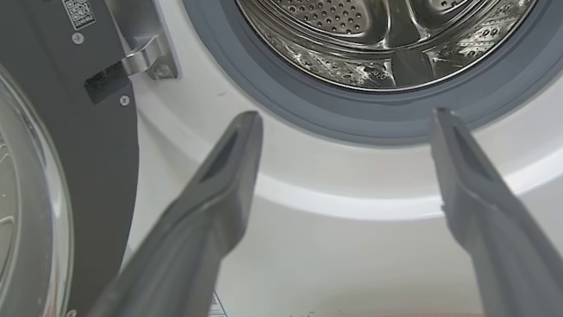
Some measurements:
Query: How far is the surface at (536,308) from where the picture was taken (millimetres)? Format: JSON
Result: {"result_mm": 59}
Query: Tell me how far into the scene the surface at (175,85) sits, measured from the camera. Give it in millimetres. Format: JSON
Result: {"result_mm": 401}
Query: Let me know the depth of the surface at (524,249). Give it in millimetres. Format: JSON
Result: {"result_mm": 65}
